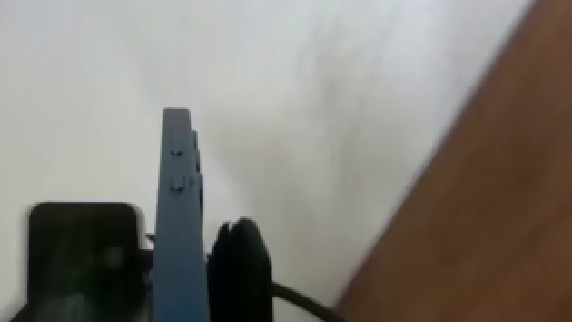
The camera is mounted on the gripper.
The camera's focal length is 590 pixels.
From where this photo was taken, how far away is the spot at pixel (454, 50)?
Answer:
Roughly 42.4 cm.
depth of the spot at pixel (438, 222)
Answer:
Roughly 49.3 cm.
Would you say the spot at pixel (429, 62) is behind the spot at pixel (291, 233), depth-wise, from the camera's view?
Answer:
No.
